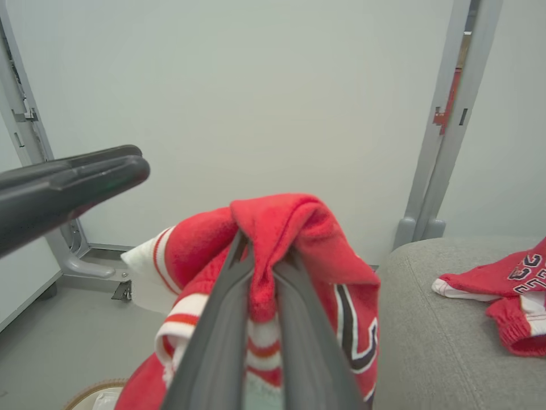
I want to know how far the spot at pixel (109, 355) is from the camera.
620 mm
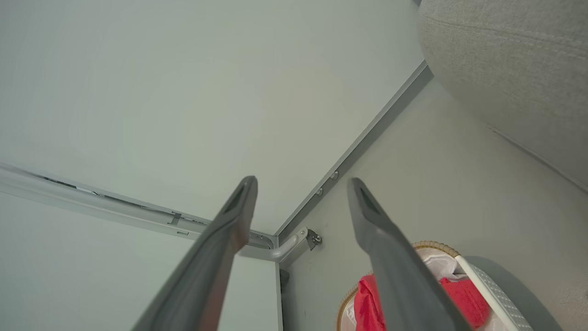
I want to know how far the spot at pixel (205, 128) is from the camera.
666 mm
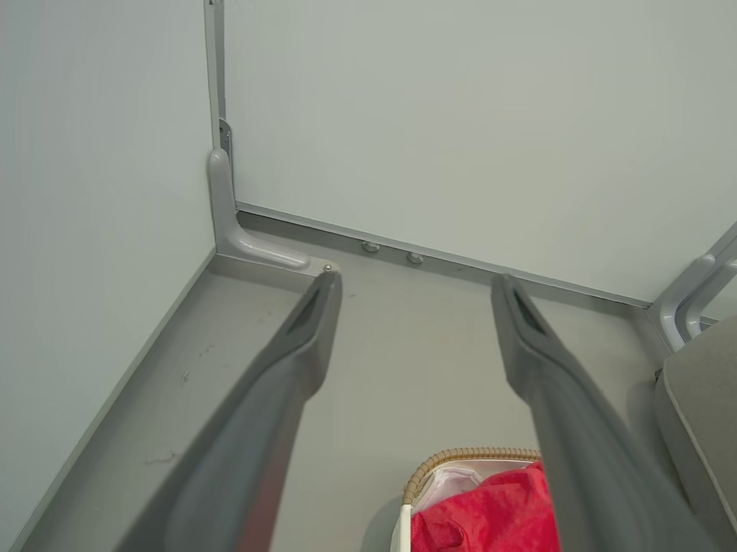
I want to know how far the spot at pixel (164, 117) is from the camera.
412 mm
